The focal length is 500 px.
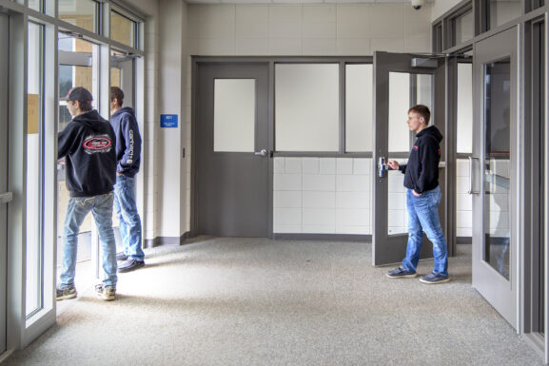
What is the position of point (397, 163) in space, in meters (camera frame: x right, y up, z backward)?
(1.13, 0.19, -4.56)

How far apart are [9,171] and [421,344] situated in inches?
103

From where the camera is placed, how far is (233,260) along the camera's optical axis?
16.3 ft

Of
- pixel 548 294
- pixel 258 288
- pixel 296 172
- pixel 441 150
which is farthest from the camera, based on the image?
pixel 296 172

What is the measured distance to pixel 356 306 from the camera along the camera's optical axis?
371 centimetres

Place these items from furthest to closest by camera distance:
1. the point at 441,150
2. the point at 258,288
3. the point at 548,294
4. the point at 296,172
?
the point at 296,172 > the point at 441,150 > the point at 258,288 > the point at 548,294

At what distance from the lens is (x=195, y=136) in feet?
19.2

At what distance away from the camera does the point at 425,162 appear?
4109 mm

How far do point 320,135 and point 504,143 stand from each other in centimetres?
259

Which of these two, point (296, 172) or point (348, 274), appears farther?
point (296, 172)

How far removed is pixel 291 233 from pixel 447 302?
92.8 inches

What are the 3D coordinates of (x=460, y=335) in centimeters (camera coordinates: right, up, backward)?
(119, -96, -320)

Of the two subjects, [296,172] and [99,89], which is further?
[296,172]

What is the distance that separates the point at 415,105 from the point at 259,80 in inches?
73.0

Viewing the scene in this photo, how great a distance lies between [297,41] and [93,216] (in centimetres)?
301

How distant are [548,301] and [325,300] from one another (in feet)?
5.15

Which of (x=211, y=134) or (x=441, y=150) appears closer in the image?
(x=441, y=150)

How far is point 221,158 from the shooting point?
5882mm

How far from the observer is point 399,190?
4.82 metres

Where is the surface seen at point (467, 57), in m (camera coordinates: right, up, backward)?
(1.84, 1.20, -4.63)

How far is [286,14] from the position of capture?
5.56 meters

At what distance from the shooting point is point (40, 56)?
314 cm

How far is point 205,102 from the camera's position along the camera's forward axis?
19.2 ft
